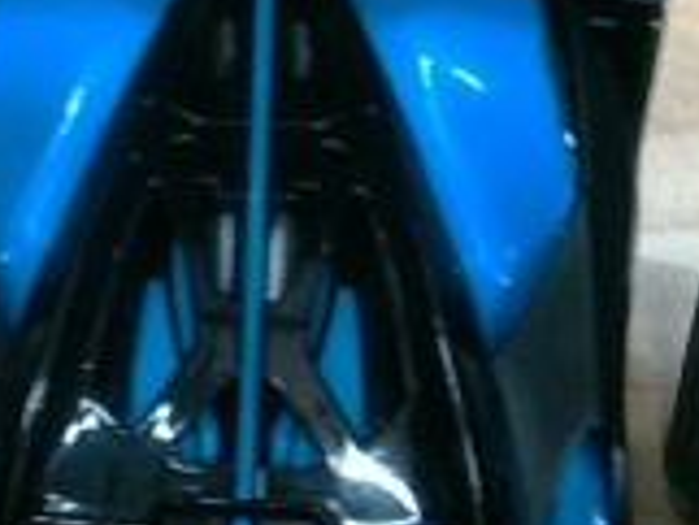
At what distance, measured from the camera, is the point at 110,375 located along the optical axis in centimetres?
7.4

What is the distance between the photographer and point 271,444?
2.93 inches

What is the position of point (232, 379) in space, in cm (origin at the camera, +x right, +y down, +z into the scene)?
(-1.0, 0.9, 7.5)

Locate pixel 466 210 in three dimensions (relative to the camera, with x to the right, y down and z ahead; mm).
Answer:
(9, -4, 78)

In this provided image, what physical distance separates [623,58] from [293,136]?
0.096 feet

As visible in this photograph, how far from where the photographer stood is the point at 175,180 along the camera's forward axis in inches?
3.08

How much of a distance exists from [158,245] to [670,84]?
0.073 metres

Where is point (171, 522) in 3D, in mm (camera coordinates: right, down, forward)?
(-14, 20, 71)

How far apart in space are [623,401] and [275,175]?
0.109 feet

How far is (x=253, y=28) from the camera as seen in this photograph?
8.0cm

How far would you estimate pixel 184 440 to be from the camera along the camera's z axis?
0.241ft

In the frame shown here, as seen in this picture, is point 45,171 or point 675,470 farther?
point 675,470

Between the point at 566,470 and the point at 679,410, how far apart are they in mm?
22

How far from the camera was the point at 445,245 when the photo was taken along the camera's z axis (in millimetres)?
78

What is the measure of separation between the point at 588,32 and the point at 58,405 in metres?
0.054

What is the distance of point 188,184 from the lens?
7.8 centimetres

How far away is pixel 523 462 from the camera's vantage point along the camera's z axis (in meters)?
0.076

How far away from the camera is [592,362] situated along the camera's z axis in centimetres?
7.8

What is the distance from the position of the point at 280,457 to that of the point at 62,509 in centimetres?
1.7

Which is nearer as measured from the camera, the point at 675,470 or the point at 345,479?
the point at 345,479
